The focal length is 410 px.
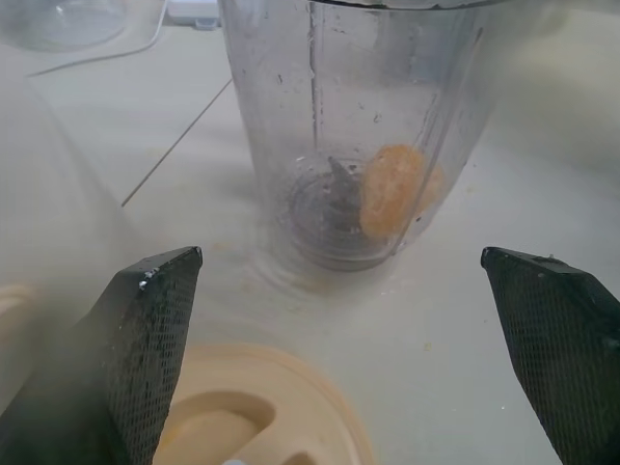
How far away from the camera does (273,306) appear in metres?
0.229

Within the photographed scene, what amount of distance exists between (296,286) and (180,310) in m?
0.156

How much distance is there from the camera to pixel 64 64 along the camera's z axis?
0.394 m

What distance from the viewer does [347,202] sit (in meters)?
0.186

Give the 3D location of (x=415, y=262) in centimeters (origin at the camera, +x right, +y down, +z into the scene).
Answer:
(6.4, 1.8, 24.9)

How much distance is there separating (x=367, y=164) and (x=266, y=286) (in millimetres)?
106

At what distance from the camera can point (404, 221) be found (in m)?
0.204

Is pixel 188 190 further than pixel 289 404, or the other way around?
pixel 188 190

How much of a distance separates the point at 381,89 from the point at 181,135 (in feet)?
0.772

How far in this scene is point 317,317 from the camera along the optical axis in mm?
225

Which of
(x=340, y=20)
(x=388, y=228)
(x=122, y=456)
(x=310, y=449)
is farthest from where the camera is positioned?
(x=388, y=228)

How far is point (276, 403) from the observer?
0.171 meters

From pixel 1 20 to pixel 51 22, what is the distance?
51 mm

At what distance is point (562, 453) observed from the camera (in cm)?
7.1

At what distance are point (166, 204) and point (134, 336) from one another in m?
0.228

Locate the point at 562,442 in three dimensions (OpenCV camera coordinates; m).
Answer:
(0.043, 0.036, 0.071)

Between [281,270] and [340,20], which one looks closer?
[340,20]

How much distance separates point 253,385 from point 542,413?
0.412 ft

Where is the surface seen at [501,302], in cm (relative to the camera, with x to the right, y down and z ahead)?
(4.3, 1.6, 9.2)

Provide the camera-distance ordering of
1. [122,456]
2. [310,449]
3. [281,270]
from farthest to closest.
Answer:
[281,270]
[310,449]
[122,456]

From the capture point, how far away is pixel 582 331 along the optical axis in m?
0.067

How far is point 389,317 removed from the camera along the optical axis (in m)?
0.224

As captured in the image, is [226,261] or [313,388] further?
[226,261]
